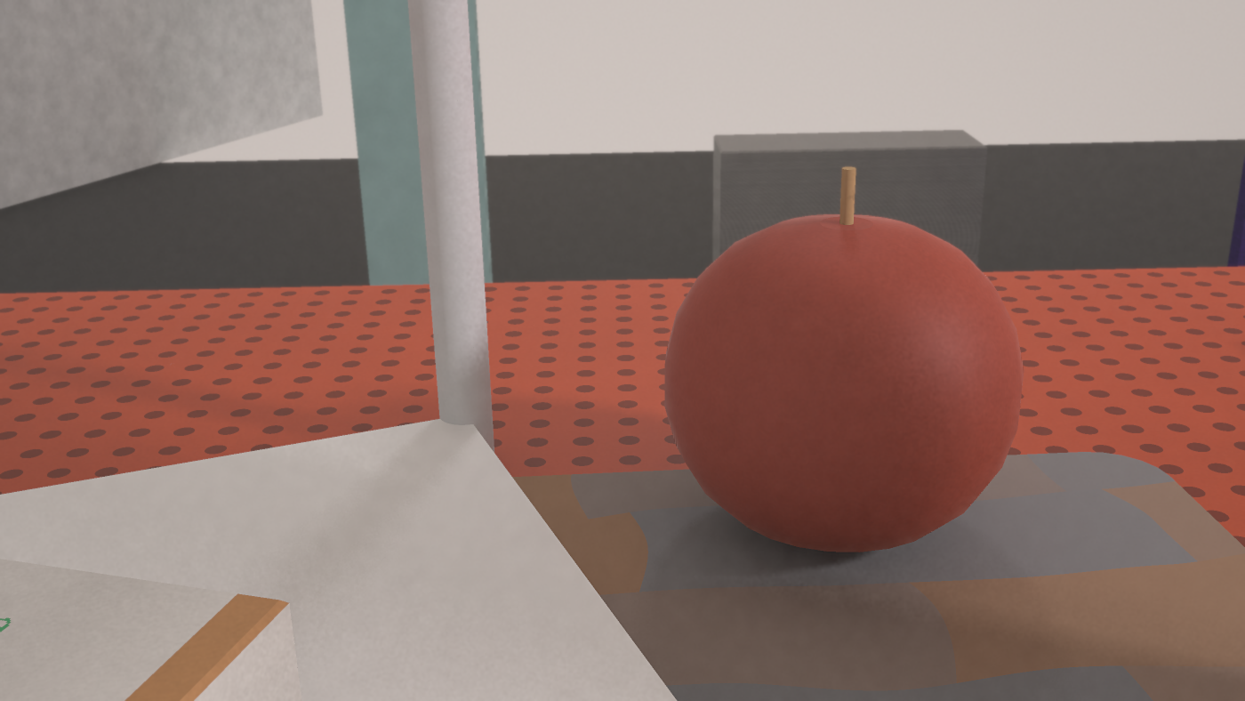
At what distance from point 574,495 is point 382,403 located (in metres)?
0.073

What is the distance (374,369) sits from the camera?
337 mm

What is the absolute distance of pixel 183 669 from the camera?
0.146 meters

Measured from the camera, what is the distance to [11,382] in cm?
33.3

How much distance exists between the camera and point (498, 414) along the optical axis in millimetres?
307

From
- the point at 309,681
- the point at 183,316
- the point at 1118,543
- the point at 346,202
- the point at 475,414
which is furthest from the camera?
the point at 346,202

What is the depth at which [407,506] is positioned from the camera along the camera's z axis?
0.240 meters

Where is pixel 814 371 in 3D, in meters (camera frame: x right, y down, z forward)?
(0.032, 0.003, 0.209)

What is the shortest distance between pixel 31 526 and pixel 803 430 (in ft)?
0.474

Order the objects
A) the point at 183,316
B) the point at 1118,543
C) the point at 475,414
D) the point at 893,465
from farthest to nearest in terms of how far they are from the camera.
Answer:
the point at 183,316, the point at 475,414, the point at 1118,543, the point at 893,465

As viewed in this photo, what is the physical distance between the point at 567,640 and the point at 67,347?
0.736 feet

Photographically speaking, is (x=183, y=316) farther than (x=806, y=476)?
Yes

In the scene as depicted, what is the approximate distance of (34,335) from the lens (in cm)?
36.8

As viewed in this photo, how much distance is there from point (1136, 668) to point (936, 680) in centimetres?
3.3

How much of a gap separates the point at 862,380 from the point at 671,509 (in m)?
0.065

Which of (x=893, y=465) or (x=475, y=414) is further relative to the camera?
(x=475, y=414)

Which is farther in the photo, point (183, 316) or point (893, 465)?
point (183, 316)

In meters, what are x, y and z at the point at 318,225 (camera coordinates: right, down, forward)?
(-0.900, -0.370, 3.732)

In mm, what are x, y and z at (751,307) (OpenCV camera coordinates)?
(22, -7, 217)

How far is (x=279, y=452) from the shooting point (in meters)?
0.264

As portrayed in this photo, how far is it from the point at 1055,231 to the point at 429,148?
3503 millimetres

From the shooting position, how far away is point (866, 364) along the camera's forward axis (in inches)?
8.16

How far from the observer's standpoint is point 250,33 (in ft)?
16.376
